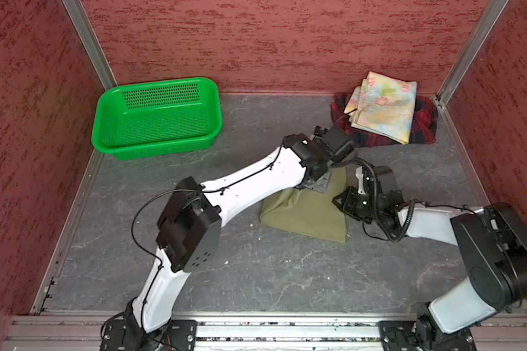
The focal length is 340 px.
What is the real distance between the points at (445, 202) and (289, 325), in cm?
55.3
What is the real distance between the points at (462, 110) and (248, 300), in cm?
93.6
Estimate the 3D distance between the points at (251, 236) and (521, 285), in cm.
59.3
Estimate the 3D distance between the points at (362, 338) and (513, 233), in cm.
44.4
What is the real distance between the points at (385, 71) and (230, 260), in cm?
80.2
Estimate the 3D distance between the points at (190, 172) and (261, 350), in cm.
50.3
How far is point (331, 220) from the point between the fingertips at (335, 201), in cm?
8.1
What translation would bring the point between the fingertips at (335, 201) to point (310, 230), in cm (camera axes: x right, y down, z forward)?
-7.9, 6.1, -6.9
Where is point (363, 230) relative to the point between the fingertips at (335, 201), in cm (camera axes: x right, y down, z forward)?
4.3, 4.4, -12.5
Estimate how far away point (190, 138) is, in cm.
100.4
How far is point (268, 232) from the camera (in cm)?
91.8
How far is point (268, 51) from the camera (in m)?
1.125
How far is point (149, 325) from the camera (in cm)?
61.8
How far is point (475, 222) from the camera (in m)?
0.498
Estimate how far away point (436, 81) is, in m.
1.238
